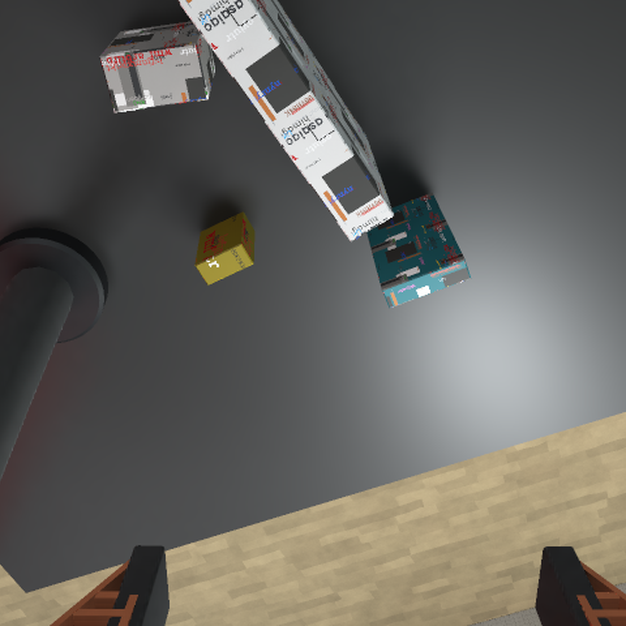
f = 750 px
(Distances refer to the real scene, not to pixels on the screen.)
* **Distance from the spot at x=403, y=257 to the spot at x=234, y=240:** 11.6 centimetres
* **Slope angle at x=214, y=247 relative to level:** 90 degrees
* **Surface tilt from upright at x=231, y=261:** 90 degrees
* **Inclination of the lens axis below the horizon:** 58 degrees
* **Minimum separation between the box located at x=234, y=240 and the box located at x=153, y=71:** 10.2 centimetres
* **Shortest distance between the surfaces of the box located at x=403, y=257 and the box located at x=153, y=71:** 14.9 centimetres
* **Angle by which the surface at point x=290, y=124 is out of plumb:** 90 degrees
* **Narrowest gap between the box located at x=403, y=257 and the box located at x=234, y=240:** 8.1 centimetres
